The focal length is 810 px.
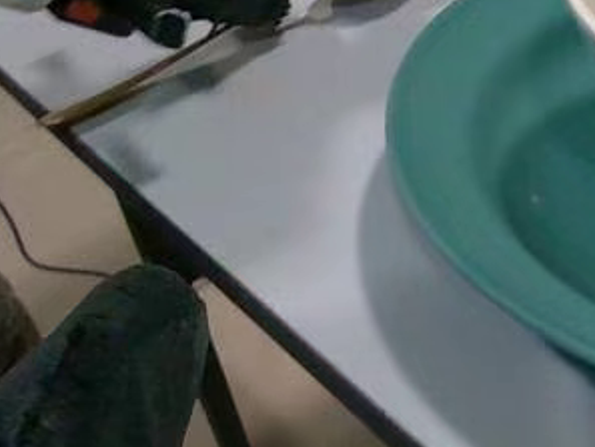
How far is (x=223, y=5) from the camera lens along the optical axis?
33.5 cm

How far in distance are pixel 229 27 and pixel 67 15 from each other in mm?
73

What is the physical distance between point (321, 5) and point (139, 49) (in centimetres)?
8.1

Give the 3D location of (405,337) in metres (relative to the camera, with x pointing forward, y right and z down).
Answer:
(0.216, 0.029, 0.031)

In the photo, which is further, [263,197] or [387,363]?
[263,197]

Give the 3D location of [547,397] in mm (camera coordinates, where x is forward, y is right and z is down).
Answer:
(194, 62, 43)

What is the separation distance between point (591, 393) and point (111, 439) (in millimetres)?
150

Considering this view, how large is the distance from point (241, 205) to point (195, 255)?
0.072ft

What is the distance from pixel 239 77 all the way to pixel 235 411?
0.490m

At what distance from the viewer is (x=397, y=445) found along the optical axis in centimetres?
20.2

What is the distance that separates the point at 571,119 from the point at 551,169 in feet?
0.079

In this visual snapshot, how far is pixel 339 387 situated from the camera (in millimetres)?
218

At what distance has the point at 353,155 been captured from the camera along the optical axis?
0.900ft

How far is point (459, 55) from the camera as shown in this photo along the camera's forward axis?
26.9cm

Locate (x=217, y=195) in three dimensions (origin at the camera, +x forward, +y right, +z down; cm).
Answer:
(27.8, -2.6, -0.9)

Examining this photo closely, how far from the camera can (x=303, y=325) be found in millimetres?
230

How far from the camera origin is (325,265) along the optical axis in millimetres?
242

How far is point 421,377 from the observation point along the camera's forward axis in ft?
0.677

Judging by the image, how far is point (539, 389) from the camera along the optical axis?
19.7cm
